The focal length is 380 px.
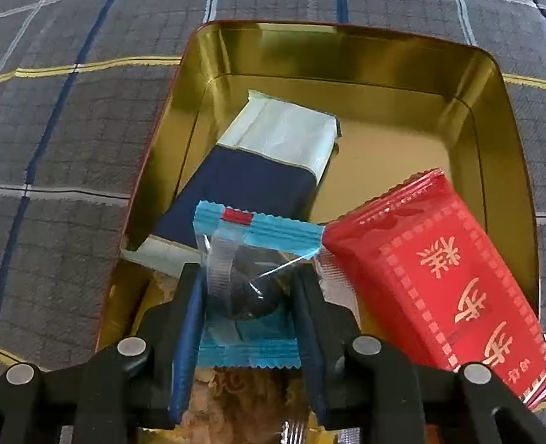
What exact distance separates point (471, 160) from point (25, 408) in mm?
235

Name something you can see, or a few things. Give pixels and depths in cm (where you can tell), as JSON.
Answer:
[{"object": "blue-edged clear snack packet", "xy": [256, 253]}, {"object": "red packet", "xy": [438, 283], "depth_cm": 11.7}, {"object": "gold tin", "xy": [347, 52], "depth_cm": 19.6}]

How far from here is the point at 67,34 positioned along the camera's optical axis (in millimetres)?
267

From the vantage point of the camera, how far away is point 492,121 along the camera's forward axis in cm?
18.0

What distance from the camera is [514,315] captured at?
0.369ft

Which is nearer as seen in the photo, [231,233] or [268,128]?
[231,233]

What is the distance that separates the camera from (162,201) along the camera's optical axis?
181mm

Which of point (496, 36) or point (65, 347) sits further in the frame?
point (496, 36)

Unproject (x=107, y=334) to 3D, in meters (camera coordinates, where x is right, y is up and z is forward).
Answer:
(-0.068, -0.049, 0.141)

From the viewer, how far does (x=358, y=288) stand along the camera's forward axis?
0.125 metres

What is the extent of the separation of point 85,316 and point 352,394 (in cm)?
16.5

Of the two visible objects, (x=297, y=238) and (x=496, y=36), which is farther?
(x=496, y=36)

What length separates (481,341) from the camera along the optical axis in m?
0.108

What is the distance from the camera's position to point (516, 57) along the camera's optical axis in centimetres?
23.1

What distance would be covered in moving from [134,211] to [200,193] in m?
0.030

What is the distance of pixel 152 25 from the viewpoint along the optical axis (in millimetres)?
259

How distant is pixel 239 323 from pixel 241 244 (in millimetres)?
25

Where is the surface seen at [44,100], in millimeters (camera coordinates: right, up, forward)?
(-177, 91, 241)
